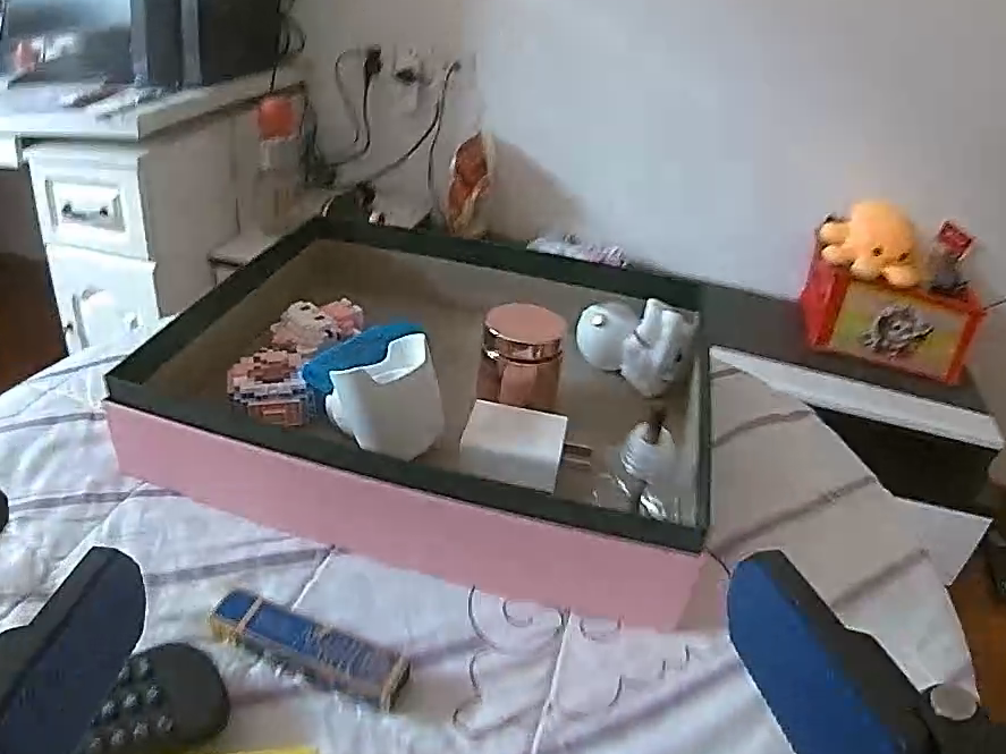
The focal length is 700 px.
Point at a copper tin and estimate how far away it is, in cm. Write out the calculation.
Location: (522, 350)
Edge pixels: (480, 350), (563, 361)
Apparent size = √((563 - 480)² + (361 - 350)²) = 84 px
True size ≈ 4.4 cm
Distance from the camera = focal length · true size / apparent size = 700 · 4.4 / 84 = 36.7 cm
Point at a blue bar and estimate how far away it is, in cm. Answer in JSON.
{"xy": [309, 646], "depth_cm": 24.4}
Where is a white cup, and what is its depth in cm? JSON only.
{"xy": [386, 395], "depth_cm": 32.4}
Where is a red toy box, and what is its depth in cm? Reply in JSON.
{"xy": [894, 307], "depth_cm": 101.4}
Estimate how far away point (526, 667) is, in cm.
25.2
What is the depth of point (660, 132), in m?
1.226
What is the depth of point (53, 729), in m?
0.072
